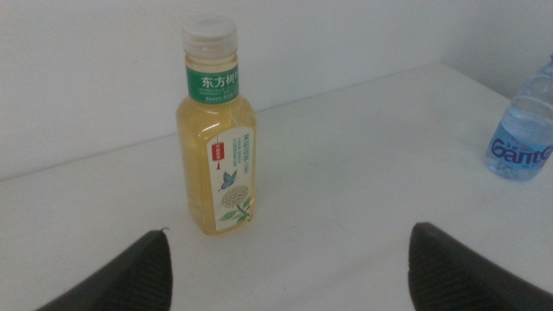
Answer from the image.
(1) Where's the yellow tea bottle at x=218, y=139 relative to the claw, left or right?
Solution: left
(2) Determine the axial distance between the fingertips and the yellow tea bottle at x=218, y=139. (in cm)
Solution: 20.3cm
